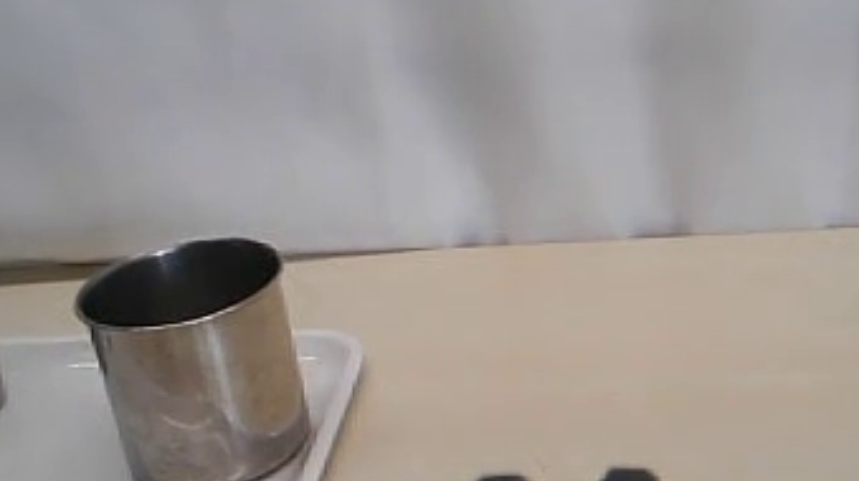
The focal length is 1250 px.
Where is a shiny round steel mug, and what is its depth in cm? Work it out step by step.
Pixel: (178, 355)
Edges: (109, 393), (293, 339)
Apparent size = sqrt((293 - 109)**2 + (393 - 339)**2) = 192 px
True size ~ 7.6 cm
Depth = focal length * true size / apparent size = 1250 * 7.6 / 192 = 49.5 cm
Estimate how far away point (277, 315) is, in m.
0.516
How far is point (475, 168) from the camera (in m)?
0.706
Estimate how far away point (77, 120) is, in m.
0.686
